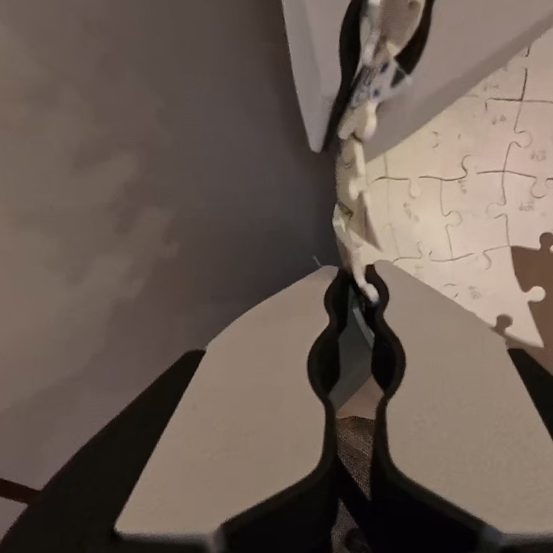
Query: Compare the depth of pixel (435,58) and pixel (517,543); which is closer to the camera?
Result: Should be pixel (517,543).
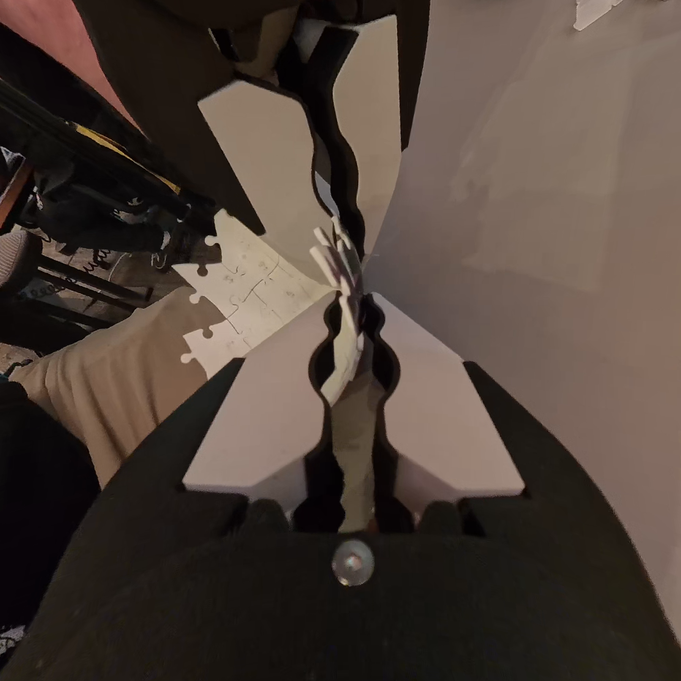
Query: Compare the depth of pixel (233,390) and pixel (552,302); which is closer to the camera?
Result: Should be pixel (233,390).
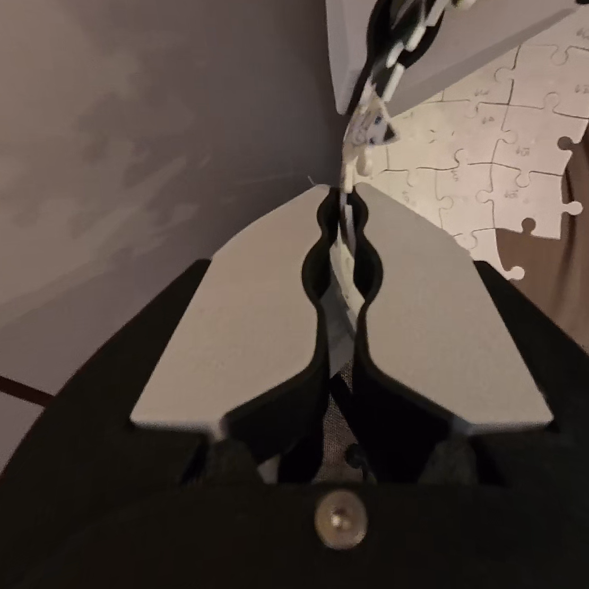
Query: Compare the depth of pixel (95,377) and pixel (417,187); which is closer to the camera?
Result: Should be pixel (95,377).
